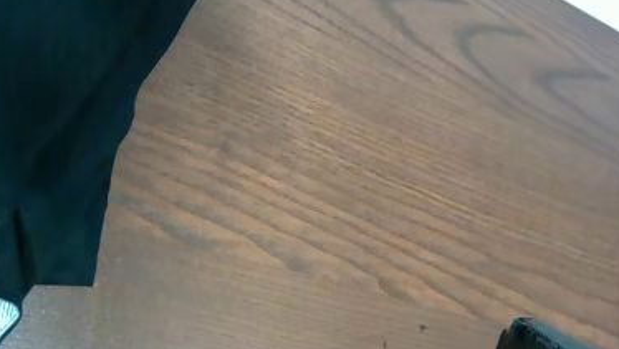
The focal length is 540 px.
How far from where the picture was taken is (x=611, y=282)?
568 millimetres

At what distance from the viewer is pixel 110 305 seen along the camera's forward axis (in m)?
0.325

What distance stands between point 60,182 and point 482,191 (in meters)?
0.363

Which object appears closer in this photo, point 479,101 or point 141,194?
point 141,194

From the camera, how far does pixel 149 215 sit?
346 mm

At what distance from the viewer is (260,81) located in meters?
0.404

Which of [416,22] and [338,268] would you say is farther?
[416,22]

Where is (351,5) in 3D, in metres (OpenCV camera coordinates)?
(0.034, -0.143, 0.459)

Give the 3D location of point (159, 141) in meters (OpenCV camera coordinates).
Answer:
(-0.103, -0.023, 0.357)

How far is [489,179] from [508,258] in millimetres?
72

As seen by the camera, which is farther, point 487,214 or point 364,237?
point 487,214

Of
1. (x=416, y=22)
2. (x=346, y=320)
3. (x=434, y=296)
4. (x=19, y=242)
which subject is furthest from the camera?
(x=416, y=22)

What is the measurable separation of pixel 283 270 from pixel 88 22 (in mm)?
214

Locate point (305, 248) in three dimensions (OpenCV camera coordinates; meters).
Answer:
(-0.005, 0.055, 0.401)

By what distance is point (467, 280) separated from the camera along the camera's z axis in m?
0.475

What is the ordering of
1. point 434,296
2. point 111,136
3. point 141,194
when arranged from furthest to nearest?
point 434,296 → point 141,194 → point 111,136

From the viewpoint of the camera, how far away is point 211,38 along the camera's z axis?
389mm

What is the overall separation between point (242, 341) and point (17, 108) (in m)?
0.210

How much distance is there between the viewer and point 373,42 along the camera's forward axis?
1.525 ft

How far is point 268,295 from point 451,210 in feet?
0.607

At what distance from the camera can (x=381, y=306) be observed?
1.400 feet

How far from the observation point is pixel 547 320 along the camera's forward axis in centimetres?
51.5

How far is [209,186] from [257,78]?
9.2 centimetres
